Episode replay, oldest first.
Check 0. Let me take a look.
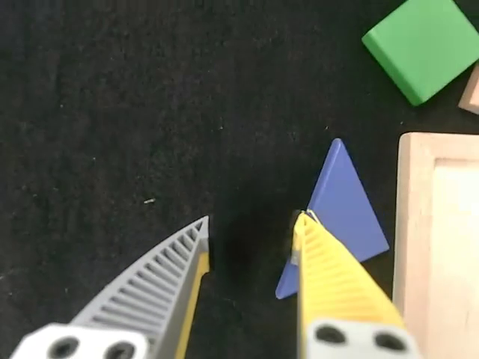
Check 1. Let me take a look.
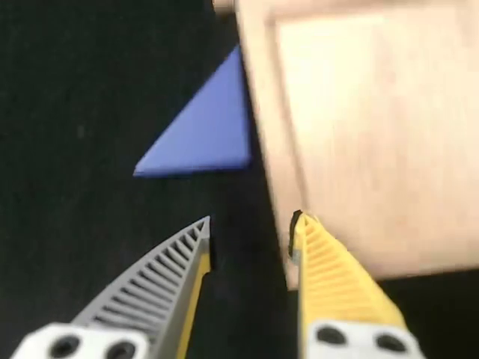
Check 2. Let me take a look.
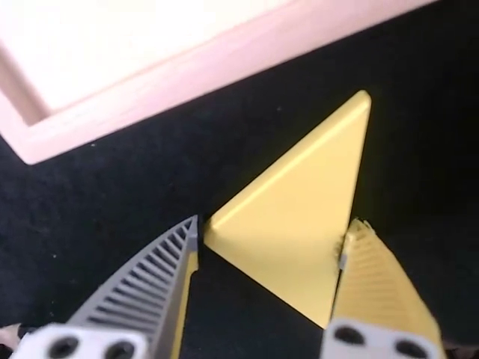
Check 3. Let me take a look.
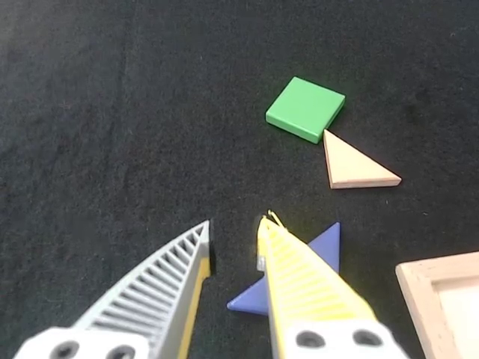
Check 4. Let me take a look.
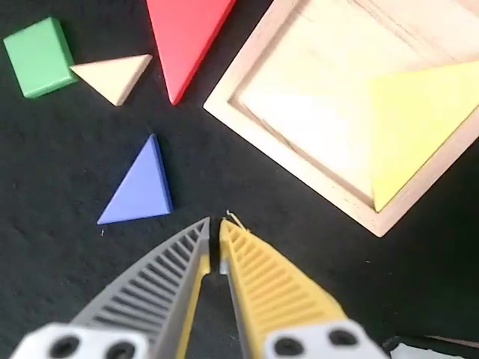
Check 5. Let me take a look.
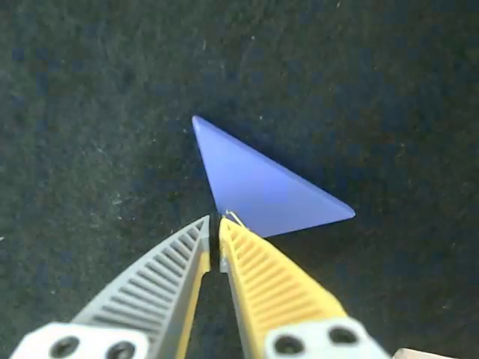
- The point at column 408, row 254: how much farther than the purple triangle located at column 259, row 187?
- The point at column 408, row 254 sits 2.2 cm further back.
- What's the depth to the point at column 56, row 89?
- Looks like 10.9 cm.
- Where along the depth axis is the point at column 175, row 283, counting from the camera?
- About 9.2 cm.
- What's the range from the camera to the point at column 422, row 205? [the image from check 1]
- Estimated at 13.3 cm.
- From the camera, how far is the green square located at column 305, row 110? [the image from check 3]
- Roughly 20.2 cm.
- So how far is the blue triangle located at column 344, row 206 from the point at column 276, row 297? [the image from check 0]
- Estimated: 4.5 cm.
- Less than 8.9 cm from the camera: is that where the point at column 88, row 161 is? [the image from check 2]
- no
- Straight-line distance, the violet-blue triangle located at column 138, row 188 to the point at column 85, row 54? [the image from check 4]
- The distance is about 8.3 cm.
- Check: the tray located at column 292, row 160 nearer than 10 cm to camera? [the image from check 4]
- no
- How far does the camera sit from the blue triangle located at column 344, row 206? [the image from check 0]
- Close to 12.8 cm.
